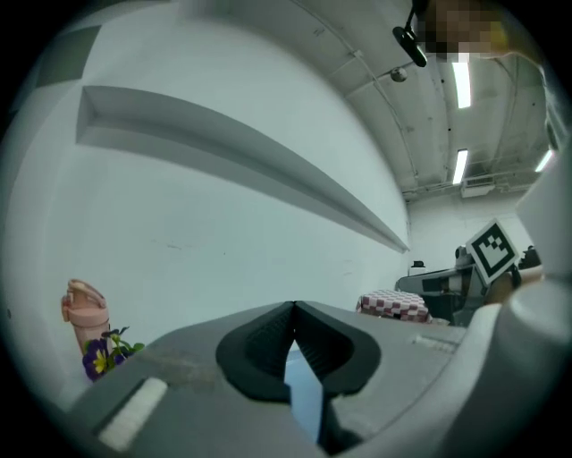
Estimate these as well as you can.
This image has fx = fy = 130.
farther of the spot at pixel (371, 300) and the spot at pixel (258, 301): the spot at pixel (371, 300)
depth of the spot at pixel (358, 148): 108.1 centimetres
the spot at pixel (182, 301) depth (from camera): 34.7 centimetres
3D dist the spot at pixel (334, 285) to the spot at pixel (362, 285): 50.3 centimetres
nearer of the spot at pixel (378, 198) and the spot at pixel (334, 285): the spot at pixel (334, 285)
range the spot at pixel (358, 148) to the spot at pixel (378, 198): 53.9 centimetres
